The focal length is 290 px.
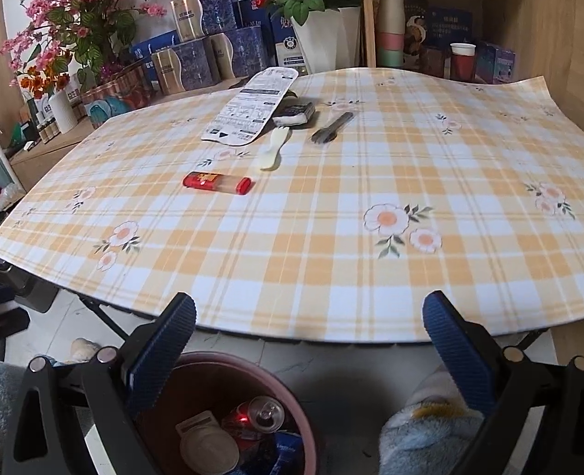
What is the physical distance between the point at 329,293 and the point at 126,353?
0.142 metres

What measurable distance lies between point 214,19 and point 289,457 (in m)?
1.040

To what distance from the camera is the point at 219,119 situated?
41.9cm

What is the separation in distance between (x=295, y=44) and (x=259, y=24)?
135 mm

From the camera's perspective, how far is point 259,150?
1.144 feet

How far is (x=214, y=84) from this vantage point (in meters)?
0.792

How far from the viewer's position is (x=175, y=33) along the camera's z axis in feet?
2.505

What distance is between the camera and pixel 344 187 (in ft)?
0.892

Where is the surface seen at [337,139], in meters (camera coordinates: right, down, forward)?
(0.057, -0.123, 0.341)

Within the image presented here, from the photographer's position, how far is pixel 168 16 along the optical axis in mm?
789

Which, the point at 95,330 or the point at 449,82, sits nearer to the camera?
the point at 449,82

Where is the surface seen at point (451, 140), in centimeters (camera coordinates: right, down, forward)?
(20.6, -12.3, 31.2)

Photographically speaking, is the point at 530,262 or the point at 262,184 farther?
the point at 262,184

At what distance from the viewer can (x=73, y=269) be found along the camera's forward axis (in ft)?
0.805

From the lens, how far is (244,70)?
790mm

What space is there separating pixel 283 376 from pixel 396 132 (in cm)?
56.7

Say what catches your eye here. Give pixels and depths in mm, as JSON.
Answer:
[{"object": "spoon", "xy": [270, 154], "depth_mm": 333}, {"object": "red packet", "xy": [216, 182], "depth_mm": 294}, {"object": "bin", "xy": [305, 441], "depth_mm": 240}]

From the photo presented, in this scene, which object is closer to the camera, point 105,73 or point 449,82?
point 449,82
